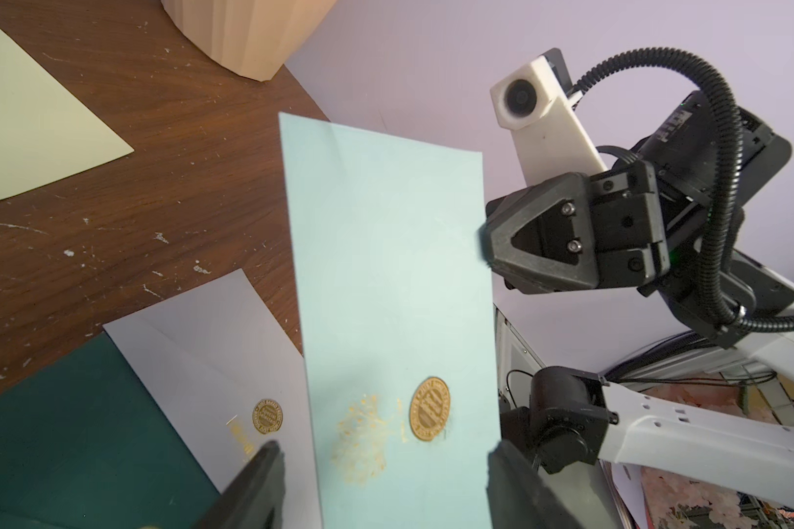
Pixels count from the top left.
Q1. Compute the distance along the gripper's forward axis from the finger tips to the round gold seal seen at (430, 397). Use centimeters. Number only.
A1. 4

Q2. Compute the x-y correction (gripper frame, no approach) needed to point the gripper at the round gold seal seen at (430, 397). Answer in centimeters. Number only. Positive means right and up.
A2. 2, -3

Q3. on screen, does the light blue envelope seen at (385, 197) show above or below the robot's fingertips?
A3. above

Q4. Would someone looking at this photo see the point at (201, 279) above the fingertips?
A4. yes

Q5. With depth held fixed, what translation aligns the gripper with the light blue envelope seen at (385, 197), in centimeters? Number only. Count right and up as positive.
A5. 0, 5

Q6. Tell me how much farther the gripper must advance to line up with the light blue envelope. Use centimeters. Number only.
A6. 7

